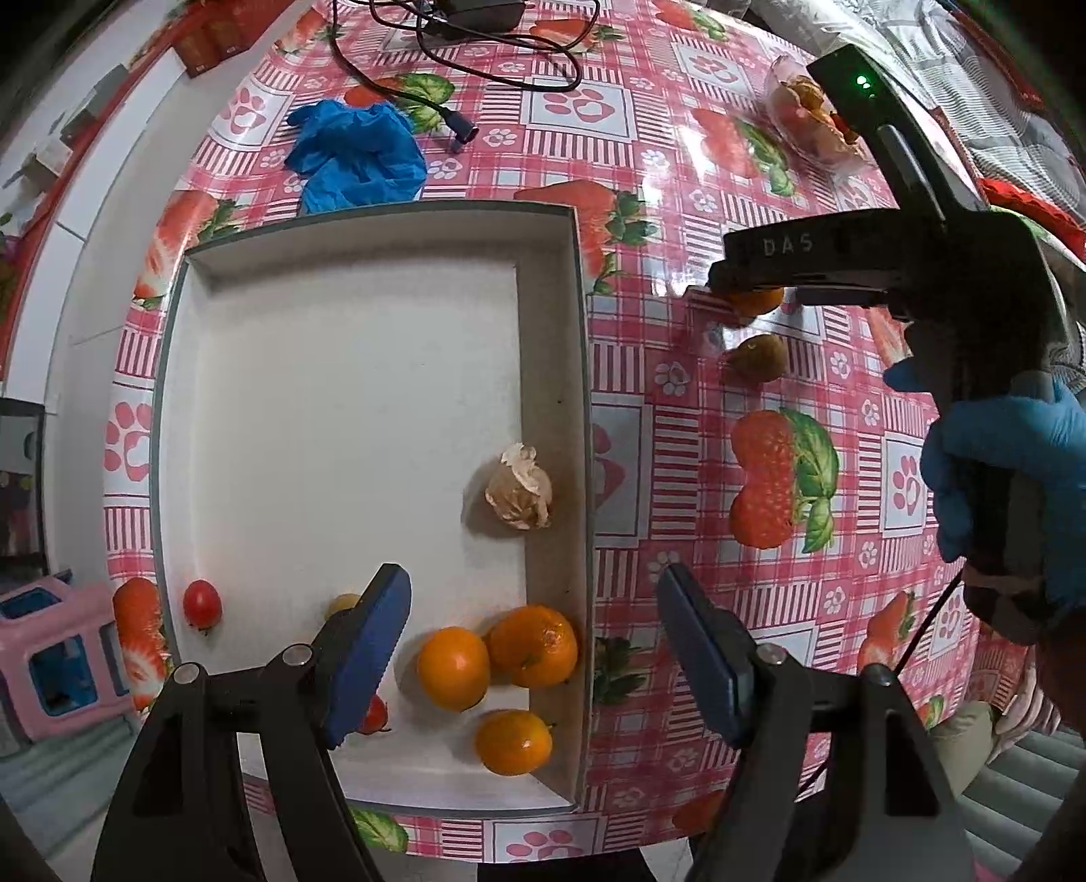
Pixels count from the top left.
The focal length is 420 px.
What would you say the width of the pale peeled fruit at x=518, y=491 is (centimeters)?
2.6 centimeters
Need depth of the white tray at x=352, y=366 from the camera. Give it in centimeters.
18.1 centimeters
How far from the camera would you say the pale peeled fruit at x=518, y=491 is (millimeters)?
159 millimeters
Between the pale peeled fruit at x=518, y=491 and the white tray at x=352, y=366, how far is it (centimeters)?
10.1 centimeters
